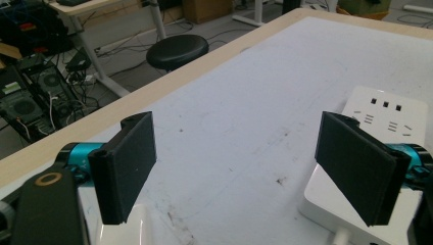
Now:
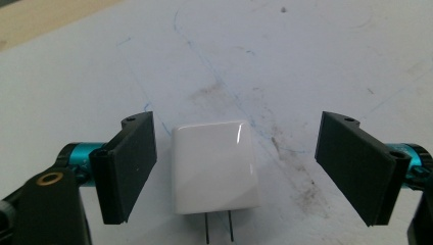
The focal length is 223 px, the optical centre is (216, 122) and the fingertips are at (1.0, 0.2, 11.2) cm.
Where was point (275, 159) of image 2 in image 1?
[169, 226]
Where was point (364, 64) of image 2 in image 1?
[227, 153]
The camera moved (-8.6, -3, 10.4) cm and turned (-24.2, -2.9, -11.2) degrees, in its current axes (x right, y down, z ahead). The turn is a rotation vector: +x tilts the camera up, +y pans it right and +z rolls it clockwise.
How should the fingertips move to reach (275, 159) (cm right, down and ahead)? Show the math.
Match in image 1: (169, 226)
Lens distortion: small
Without the rotation = (169, 226) rotated by (24.2, 2.9, 11.2) degrees = (176, 116)
Disparity in x = 176 - 275 = -99 px
Pixels from centre = 176 - 216 = -40 px
Depth = (focal length * move right - pixels from centre * move ahead) / disparity = (223 * (-8.6) - (-40) * 10.4) / (-99) = (-1917.8 - (-416)) / (-99) = -1501.8 / (-99) = 15.2 cm
Right of the camera = (x - centre x) * depth / focal length = (275 - 216) * 15.2 / 223 = 4.0 cm
Down from the camera = (y - centre y) * depth / focal length = (159 - 122) * 15.2 / 223 = 2.5 cm
From the fingertips = (right, down, depth) - fingertips = (4.0, 2.5, 15.2) - (1.0, 0.2, 11.2) = (3.0, 2.3, 4.0) cm
Is that point where the fingertips would close? no
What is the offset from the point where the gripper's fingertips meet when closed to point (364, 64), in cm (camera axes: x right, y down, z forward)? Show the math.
Match in image 1: (227, 153)
Lens distortion: small
Without the rotation = (227, 153) rotated by (24.2, 2.9, 11.2) degrees = (242, 60)
Disparity in x = 242 - 364 = -122 px
Pixels from centre = 242 - 216 = 26 px
Depth = (focal length * move right - pixels from centre * move ahead) / disparity = (223 * (-8.6) - 26 * 10.4) / (-122) = (-1917.8 - 270.4) / (-122) = -2188.2 / (-122) = 17.9 cm
Right of the camera ~ 12.0 cm
Down from the camera ~ -4.7 cm
From the fingertips = (right, down, depth) - fingertips = (12.0, -4.7, 17.9) - (1.0, 0.2, 11.2) = (11.0, -4.9, 6.7) cm
Is that point where the fingertips would close? no
